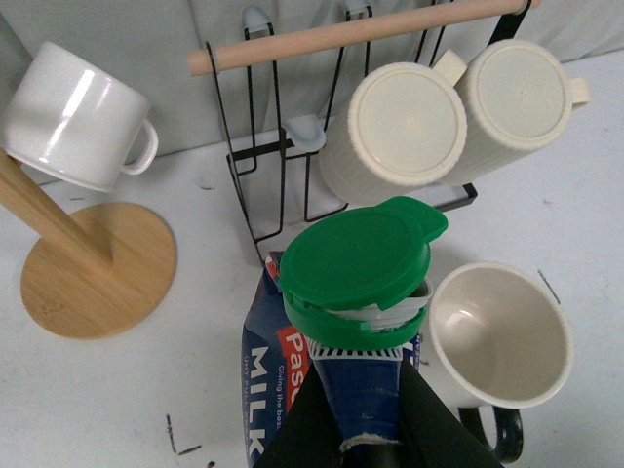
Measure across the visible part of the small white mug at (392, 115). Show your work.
True size: about 7.2 cm
Edges: (376, 70), (418, 186)
Size in the image = sqrt((418 - 376)^2 + (186 - 70)^2) = 123 px
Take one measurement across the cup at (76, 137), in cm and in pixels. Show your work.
True size: about 6.5 cm
Edges: (56, 177), (110, 76)
Size in the image = sqrt((110 - 56)^2 + (177 - 76)^2) = 115 px
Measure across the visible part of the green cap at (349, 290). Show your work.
True size: about 3.0 cm
Edges: (334, 346), (374, 206)
Size in the image = sqrt((374 - 334)^2 + (346 - 206)^2) = 146 px
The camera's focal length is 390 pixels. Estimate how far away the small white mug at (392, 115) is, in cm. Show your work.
Distance from the camera = focal length * true size / size in the image = 390 * 7.2 / 123 = 22.8 cm
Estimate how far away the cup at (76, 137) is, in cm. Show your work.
Distance from the camera = focal length * true size / size in the image = 390 * 6.5 / 115 = 22.0 cm
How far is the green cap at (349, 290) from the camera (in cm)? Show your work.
Distance from the camera = focal length * true size / size in the image = 390 * 3.0 / 146 = 8.0 cm
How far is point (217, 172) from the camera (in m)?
0.393
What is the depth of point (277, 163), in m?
0.400
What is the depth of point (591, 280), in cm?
36.5
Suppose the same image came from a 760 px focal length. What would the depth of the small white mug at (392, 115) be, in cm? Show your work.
Distance from the camera = focal length * true size / size in the image = 760 * 7.2 / 123 = 44.5 cm
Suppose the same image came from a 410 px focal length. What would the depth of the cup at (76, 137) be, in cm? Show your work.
Distance from the camera = focal length * true size / size in the image = 410 * 6.5 / 115 = 23.2 cm
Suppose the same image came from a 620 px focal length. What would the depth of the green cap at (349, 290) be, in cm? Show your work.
Distance from the camera = focal length * true size / size in the image = 620 * 3.0 / 146 = 12.7 cm
